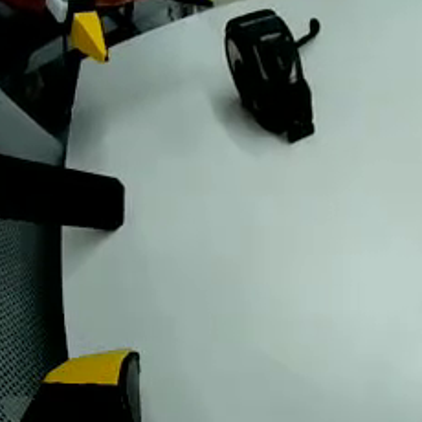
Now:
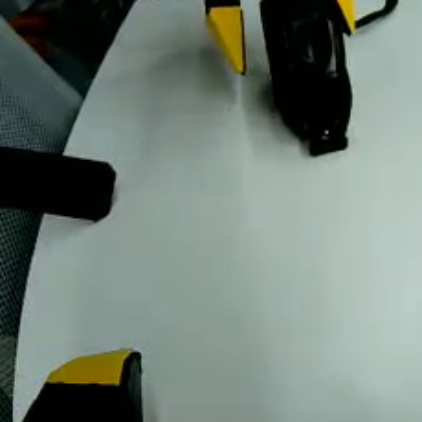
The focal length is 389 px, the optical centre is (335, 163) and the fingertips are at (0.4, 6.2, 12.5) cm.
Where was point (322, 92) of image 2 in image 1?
[288, 94]
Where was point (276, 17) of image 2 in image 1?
[247, 39]
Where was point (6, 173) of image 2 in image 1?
[24, 188]
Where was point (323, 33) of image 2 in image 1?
[286, 47]
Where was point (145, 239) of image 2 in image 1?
[156, 247]
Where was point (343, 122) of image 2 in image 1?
[308, 113]
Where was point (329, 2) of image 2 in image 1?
[281, 25]
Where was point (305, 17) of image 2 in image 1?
[271, 35]
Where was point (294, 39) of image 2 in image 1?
[265, 52]
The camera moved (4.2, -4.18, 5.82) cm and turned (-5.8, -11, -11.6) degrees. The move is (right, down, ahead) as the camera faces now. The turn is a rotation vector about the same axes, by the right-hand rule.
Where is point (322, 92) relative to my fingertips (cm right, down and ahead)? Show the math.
Match in image 1: (288, 94)
Lens distortion: small
Corrected for the turn = (288, 94) rotated by (5.8, 11, 11.6) degrees = (382, 52)
Disparity in x = 382 - 322 = 60 px
Pixels from centre = 382 - 335 = 47 px
Depth = (focal length * move right - pixels from centre * move ahead) / disparity = (389 * 4.2 - 47 * 5.82) / 60 = (1633.8 - 273.54) / 60 = 1360.26 / 60 = 22.7 cm
Right of the camera = (x - centre x) * depth / focal length = (322 - 335) * 22.7 / 389 = -0.8 cm
Down from the camera = (y - centre y) * depth / focal length = (92 - 163) * 22.7 / 389 = -4.1 cm
Offset = (right, down, depth) - fingertips = (-0.8, -4.1, 22.7) - (0.4, 6.2, 12.5) = (-1.2, -10.3, 10.2) cm
If I closed now, would that point be between the fingertips? no
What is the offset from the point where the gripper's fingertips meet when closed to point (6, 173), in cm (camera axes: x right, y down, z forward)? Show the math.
Match in image 1: (24, 188)
Lens distortion: too large to triangulate
Depth ≈ 15.3 cm
Right of the camera ≈ -17.6 cm
Down from the camera ≈ 0.5 cm
Offset = (right, down, depth) - fingertips = (-17.6, 0.5, 15.3) - (0.4, 6.2, 12.5) = (-18.0, -5.7, 2.8) cm
If I closed now, would that point be between the fingertips? no
